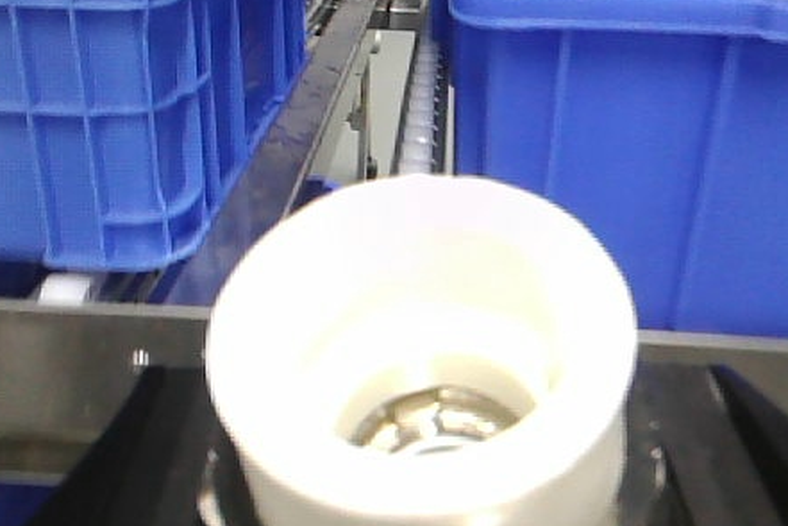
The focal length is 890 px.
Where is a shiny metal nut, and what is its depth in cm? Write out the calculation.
Location: (435, 421)
Edges: (355, 432), (507, 408)
Apparent size = √((507 − 355)² + (432 − 408)²) = 154 px
True size ≈ 1.7 cm
Distance from the camera = focal length × true size ÷ apparent size = 890 × 1.7 ÷ 154 = 9.8 cm
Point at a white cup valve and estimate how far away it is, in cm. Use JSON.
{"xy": [420, 326], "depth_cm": 10.8}
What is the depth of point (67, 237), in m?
0.453
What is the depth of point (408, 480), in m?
0.080
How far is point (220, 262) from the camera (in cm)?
49.0
